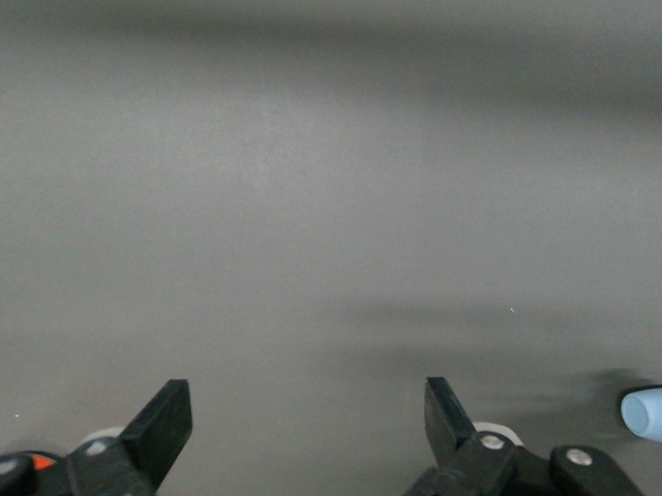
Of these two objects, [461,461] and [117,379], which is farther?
[117,379]

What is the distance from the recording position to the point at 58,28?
0.521m

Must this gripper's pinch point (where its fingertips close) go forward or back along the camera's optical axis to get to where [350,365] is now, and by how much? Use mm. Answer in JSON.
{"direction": "forward", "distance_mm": 398}

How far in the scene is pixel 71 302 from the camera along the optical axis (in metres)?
0.559

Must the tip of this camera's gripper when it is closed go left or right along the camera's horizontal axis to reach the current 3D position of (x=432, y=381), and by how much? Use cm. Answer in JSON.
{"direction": "right", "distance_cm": 4.7}

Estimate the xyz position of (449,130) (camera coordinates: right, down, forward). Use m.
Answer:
(0.152, -0.161, 0.526)

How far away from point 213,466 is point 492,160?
585mm

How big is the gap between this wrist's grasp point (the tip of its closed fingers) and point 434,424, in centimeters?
5.3

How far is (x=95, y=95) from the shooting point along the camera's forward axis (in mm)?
529

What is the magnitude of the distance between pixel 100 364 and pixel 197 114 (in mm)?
378

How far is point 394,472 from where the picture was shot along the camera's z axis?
57.8cm

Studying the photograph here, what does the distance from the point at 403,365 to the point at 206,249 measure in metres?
0.317

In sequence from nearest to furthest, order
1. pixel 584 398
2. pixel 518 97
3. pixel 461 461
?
1. pixel 461 461
2. pixel 518 97
3. pixel 584 398

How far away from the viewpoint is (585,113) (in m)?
0.520

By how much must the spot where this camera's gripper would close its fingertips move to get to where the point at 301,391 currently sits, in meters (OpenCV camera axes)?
(-0.036, 0.134, 0.403)

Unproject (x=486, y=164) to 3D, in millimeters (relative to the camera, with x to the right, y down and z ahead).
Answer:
(202, -116, 530)

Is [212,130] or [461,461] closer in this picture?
[461,461]

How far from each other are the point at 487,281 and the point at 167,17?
551mm

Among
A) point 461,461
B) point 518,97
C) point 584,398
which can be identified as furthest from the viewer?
point 584,398

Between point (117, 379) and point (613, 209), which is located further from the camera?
point (117, 379)

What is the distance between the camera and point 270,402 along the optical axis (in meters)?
0.570

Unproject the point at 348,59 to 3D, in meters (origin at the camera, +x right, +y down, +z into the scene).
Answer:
(0.018, -0.251, 0.519)

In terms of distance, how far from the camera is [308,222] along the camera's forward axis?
542 millimetres

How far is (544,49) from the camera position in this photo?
513 mm

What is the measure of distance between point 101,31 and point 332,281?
0.448m

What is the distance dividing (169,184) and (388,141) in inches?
11.81

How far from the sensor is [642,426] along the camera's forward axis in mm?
525
